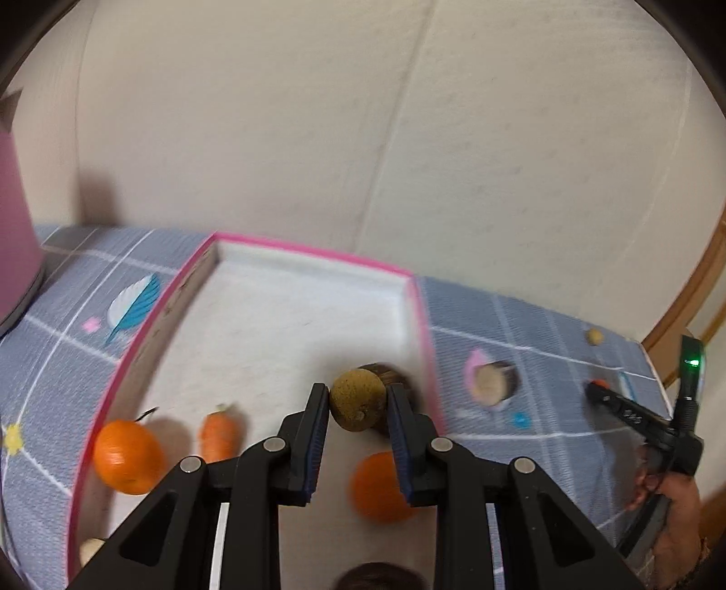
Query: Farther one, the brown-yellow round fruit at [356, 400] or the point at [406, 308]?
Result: point at [406, 308]
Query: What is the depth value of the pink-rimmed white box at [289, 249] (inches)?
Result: 9.2
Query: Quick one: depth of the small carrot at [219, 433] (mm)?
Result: 120
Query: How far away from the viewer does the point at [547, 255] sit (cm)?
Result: 28.6
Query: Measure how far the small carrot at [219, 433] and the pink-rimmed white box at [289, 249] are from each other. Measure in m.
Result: 0.163
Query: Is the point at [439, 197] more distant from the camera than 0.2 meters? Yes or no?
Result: Yes.
